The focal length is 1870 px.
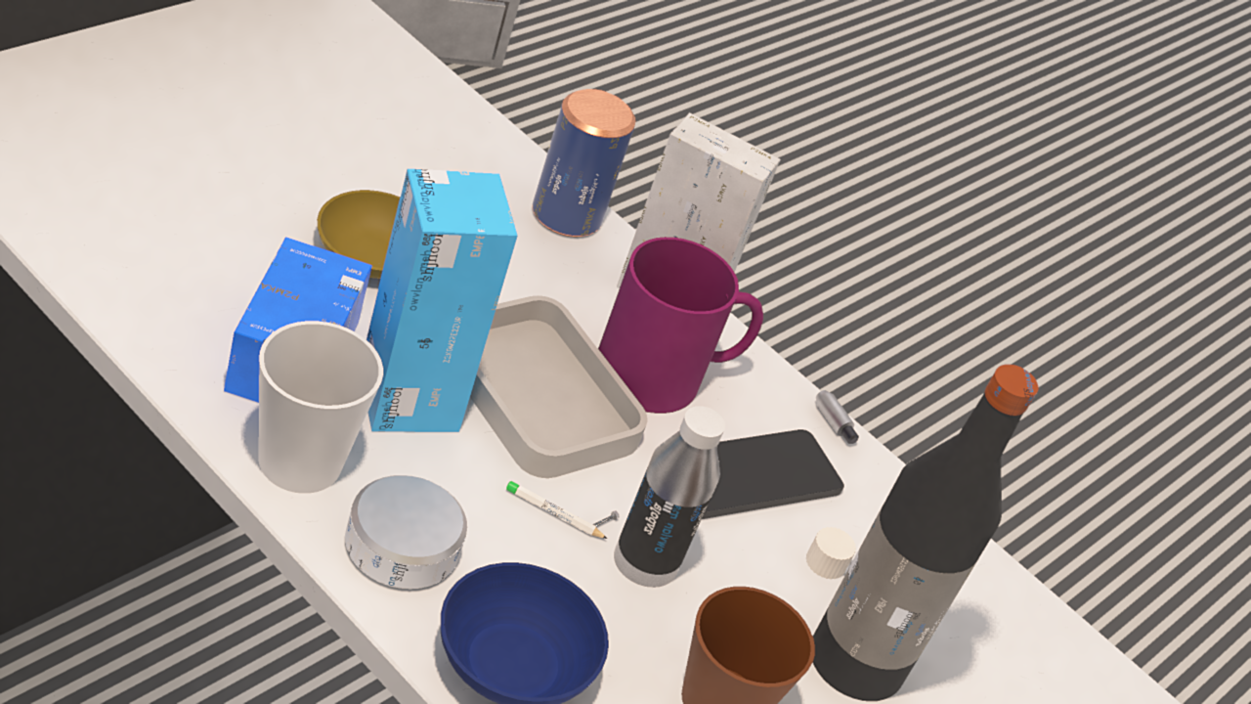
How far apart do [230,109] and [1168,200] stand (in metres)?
2.46

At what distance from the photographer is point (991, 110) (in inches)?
147.62

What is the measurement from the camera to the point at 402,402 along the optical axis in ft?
4.68

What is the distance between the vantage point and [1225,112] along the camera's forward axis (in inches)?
157.48

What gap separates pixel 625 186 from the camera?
3.24 m

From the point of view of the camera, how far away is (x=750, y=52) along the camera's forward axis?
366.7 cm

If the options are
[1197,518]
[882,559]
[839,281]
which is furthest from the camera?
[839,281]

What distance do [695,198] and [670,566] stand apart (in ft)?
1.09

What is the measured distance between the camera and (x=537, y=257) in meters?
1.65

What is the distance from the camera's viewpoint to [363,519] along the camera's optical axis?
133.0 cm

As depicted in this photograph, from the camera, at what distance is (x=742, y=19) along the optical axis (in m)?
3.75

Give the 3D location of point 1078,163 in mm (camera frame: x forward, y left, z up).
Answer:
(3693, -897, 372)

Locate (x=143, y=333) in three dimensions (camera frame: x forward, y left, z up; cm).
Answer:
(145.3, 37.6, 1.4)

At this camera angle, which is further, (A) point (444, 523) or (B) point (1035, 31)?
(B) point (1035, 31)

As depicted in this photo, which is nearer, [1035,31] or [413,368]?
[413,368]

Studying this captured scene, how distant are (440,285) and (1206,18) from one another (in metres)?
3.38

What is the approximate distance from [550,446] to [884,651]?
0.32 meters
